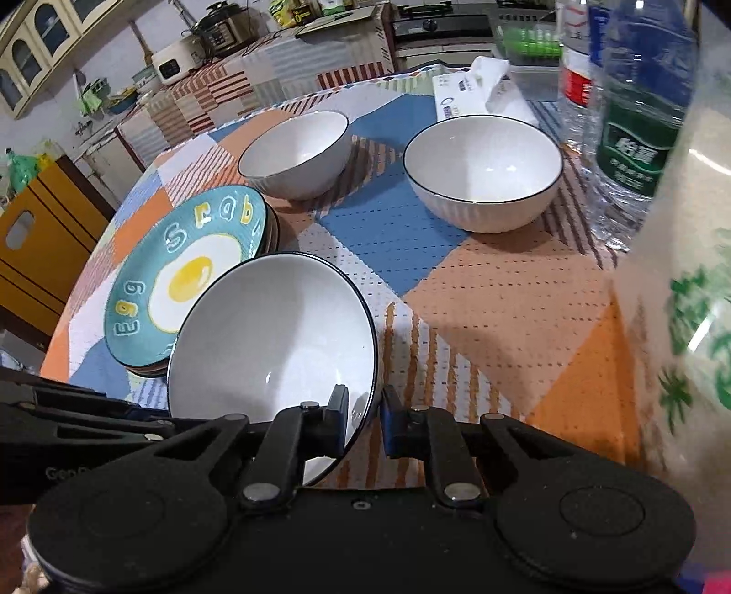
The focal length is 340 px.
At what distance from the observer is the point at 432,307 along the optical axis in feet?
0.763

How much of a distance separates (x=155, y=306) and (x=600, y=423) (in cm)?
37.5

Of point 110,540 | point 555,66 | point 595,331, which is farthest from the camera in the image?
point 555,66

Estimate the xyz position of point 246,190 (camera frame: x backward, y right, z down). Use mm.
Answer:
(-295, -109, -120)

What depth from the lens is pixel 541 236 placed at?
23.6 centimetres

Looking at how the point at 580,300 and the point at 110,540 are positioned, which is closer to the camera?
the point at 110,540

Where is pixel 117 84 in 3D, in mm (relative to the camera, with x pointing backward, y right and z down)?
(-1290, -1481, -1415)

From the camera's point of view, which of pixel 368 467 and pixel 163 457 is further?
pixel 368 467

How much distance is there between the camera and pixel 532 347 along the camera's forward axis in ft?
0.645

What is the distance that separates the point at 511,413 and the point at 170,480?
180 millimetres

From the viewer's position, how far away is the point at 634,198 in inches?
6.27

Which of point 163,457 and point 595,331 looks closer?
point 163,457

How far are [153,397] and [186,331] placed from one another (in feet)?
0.504

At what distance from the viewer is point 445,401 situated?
0.197 metres

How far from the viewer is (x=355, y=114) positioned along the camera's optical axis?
41.7 centimetres

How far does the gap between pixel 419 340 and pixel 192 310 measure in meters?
0.142

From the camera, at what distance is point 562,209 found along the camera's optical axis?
0.242 meters

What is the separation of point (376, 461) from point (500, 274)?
0.152 m

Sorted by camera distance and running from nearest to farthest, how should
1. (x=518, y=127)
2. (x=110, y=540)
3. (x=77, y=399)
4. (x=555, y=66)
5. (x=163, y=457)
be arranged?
1. (x=110, y=540)
2. (x=163, y=457)
3. (x=77, y=399)
4. (x=518, y=127)
5. (x=555, y=66)

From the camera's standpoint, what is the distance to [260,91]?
1110 millimetres

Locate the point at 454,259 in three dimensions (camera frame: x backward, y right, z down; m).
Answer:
(-0.248, 0.071, -0.044)

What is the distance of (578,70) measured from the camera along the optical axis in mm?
195

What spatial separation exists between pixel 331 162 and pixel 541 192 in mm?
184
